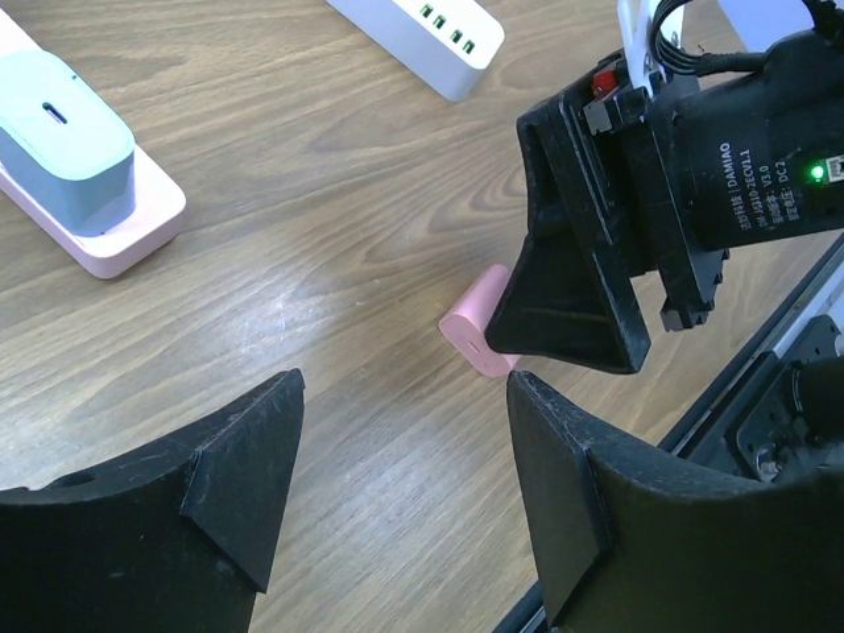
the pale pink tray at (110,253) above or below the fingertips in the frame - above
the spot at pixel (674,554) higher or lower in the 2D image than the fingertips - lower
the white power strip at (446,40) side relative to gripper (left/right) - right
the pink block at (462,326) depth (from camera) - 26.2 cm
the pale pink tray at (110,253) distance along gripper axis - 5.7 cm
